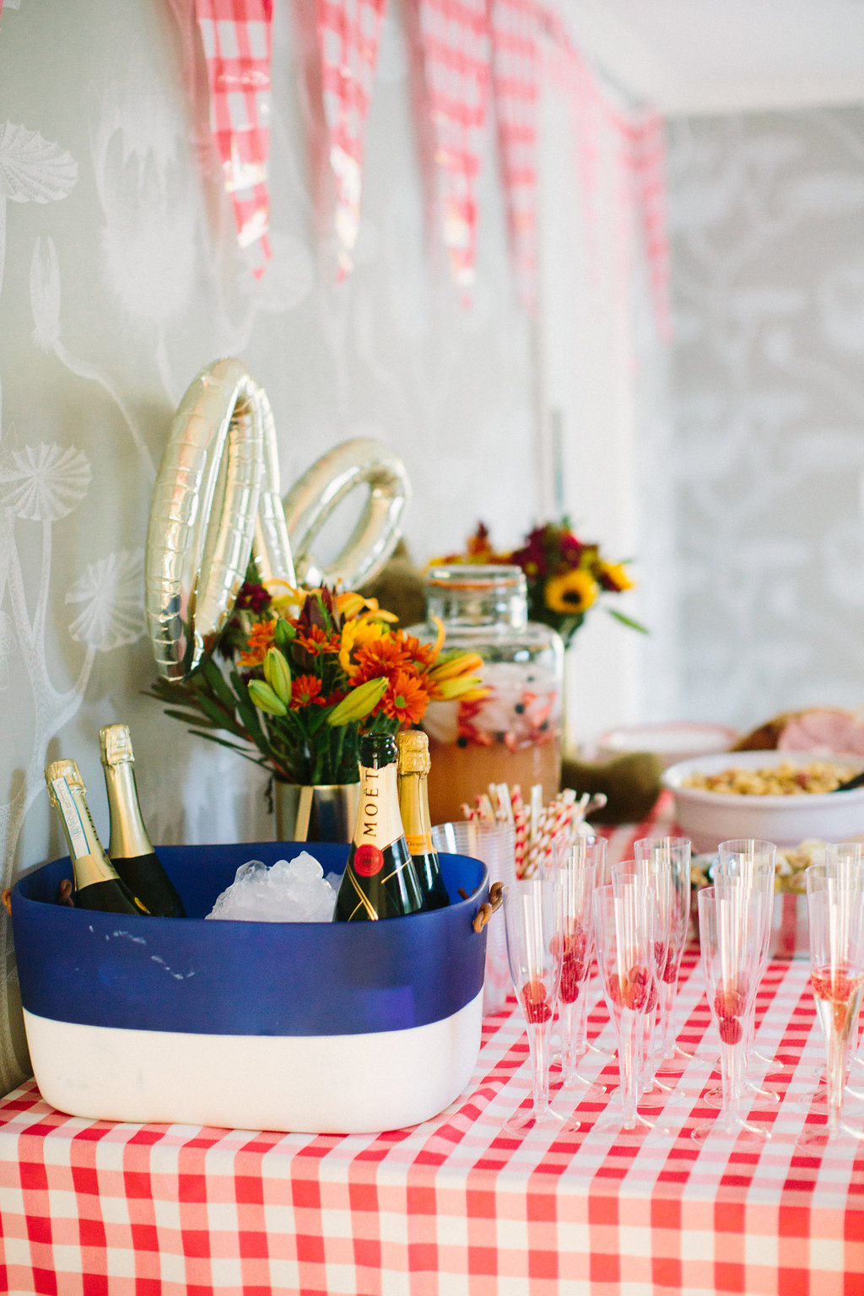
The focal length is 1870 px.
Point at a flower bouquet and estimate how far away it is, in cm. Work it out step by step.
Position in the image: (314, 682)
Edge pixels: (153, 695), (479, 664)
Span in the image = sqrt((479 - 153)^2 + (695 - 664)^2) = 327 px
Physical span: about 33.3 cm
Distance from the camera = focal length * physical span / span in the image = 1870 * 33.3 / 327 = 190.4 cm
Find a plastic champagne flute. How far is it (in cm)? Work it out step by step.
Position in the image: (731, 996)
Edge pixels: (731, 879), (736, 1138)
Span in the image = sqrt((736 - 731)^2 + (1138 - 879)^2) = 259 px
Physical span: about 22.7 cm
Distance from the camera = focal length * physical span / span in the image = 1870 * 22.7 / 259 = 163.9 cm
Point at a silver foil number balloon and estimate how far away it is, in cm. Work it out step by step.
Position in the image: (213, 516)
Edge pixels: (181, 677), (239, 360)
Span in the image = sqrt((239 - 181)^2 + (677 - 360)^2) = 322 px
Physical span: about 33.7 cm
Distance from the camera = focal length * physical span / span in the image = 1870 * 33.7 / 322 = 195.7 cm
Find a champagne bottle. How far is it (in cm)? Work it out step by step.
Position in the image: (132, 828)
Edge pixels: (104, 726), (159, 916)
Span in the image = sqrt((159 - 104)^2 + (916 - 726)^2) = 198 px
Physical span: about 19.0 cm
Distance from the camera = focal length * physical span / span in the image = 1870 * 19.0 / 198 = 179.4 cm
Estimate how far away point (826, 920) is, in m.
1.614
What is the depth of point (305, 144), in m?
2.492
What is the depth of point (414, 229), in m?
2.973
